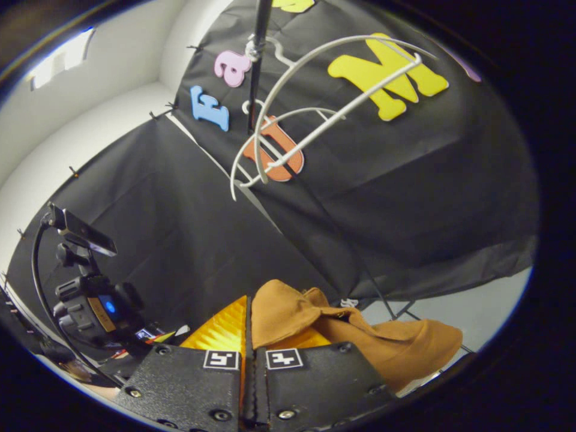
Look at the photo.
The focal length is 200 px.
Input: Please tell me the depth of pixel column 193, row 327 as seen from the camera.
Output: 919 millimetres
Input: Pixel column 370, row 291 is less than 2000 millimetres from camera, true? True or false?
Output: True
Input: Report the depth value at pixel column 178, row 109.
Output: 938 millimetres
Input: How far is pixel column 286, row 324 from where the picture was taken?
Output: 101 millimetres
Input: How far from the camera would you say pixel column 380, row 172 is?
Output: 631 millimetres
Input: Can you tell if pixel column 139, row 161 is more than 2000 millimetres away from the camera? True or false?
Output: False
